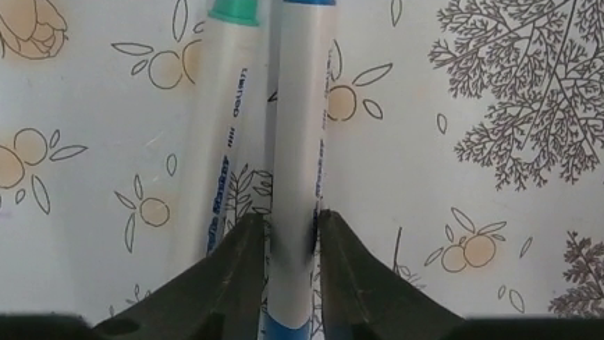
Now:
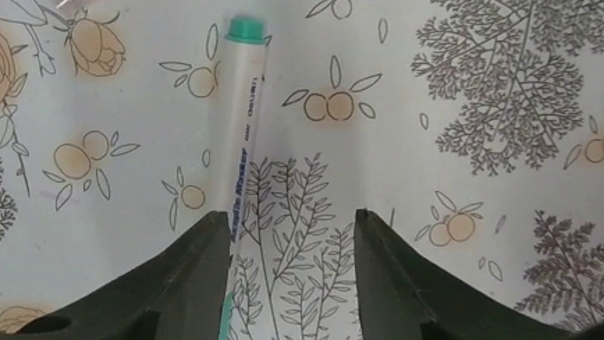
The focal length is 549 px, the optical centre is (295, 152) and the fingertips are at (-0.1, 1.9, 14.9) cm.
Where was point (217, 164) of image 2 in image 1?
[190, 174]
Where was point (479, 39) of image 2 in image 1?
[513, 24]
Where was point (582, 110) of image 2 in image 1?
out of view
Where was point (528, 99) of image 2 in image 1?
[567, 99]
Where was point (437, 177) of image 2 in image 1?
[455, 191]
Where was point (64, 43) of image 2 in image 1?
out of view
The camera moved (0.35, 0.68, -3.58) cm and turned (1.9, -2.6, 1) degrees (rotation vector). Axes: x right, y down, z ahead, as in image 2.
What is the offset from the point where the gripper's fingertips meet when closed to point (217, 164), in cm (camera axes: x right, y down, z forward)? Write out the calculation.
In image 1: (190, 174)
Lens distortion: small
Corrected for the turn = (190, 174) rotated by (-1.9, 2.6, -1) degrees = (216, 194)
Parallax in y = 194 - 164 = 30 px
Pixels from centre = 194 - 152 = 42 px
Depth = (focal length * move down - pixels from centre * move ahead) / parallax = (549 * 0.68 - 42 * (-3.58)) / 30 = (373.32 - (-150.36)) / 30 = 523.68 / 30 = 17.5 cm
Right of the camera = (x - centre x) * depth / focal length = (217 - 295) * 17.5 / 549 = -2.5 cm
Down from the camera = (y - centre y) * depth / focal length = (164 - 152) * 17.5 / 549 = 0.4 cm
From the fingertips = (right, down, depth) - fingertips = (-2.5, 0.4, 17.5) - (-0.1, 1.9, 14.9) = (-2.4, -1.5, 2.6) cm
Between the fingers? no
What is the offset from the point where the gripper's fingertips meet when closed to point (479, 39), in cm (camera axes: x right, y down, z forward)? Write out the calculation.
In image 1: (513, 24)
Lens distortion: small
Corrected for the turn = (513, 24) rotated by (-1.9, 2.6, -1) degrees = (539, 37)
Parallax in x = 539 - 479 = 60 px
Pixels from centre = 539 - 295 = 244 px
Depth = (focal length * move right - pixels from centre * move ahead) / parallax = (549 * 0.35 - 244 * (-3.58)) / 60 = (192.15 - (-873.52)) / 60 = 1065.67 / 60 = 17.8 cm
Right of the camera = (x - centre x) * depth / focal length = (479 - 295) * 17.8 / 549 = 6.0 cm
Down from the camera = (y - centre y) * depth / focal length = (39 - 152) * 17.8 / 549 = -3.7 cm
From the fingertips = (right, down, depth) - fingertips = (6.0, -3.7, 17.8) - (-0.1, 1.9, 14.9) = (6.1, -5.6, 2.9) cm
Between the fingers? no
